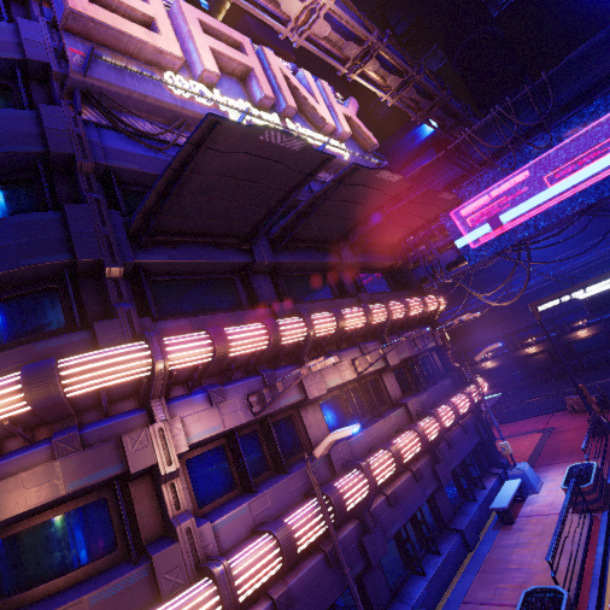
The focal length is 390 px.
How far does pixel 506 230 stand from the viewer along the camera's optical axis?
22.4 metres

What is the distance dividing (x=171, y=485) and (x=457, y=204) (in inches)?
637

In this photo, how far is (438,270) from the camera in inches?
1008

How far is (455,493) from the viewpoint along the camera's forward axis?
1627 cm

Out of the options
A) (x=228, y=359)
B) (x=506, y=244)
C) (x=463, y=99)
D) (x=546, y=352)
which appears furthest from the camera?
(x=463, y=99)

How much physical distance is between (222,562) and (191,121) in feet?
40.2

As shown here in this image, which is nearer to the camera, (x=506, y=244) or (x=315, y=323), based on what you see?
(x=315, y=323)

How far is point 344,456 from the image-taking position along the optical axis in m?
11.7

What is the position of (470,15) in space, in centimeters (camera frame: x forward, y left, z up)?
(5608, -2446, 4291)

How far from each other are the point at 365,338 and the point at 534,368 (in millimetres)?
36411

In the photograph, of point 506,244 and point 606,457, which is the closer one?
point 606,457

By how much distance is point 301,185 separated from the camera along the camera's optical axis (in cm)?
1111

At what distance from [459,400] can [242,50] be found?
16936mm

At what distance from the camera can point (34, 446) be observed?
7.45 m

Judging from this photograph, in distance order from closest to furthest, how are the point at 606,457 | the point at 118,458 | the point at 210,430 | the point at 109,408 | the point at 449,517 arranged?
1. the point at 118,458
2. the point at 109,408
3. the point at 210,430
4. the point at 449,517
5. the point at 606,457

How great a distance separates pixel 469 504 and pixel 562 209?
51.6 ft

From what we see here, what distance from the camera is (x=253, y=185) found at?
33.4ft

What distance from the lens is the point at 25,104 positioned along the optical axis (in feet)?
31.6

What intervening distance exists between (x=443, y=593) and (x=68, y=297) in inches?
542

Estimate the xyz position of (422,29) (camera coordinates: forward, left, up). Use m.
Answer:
(68.53, -21.19, 49.85)

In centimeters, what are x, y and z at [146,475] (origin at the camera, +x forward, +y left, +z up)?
(815, 333, -356)

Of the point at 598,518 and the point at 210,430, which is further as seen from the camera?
the point at 598,518

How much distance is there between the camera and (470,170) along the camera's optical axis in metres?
22.5
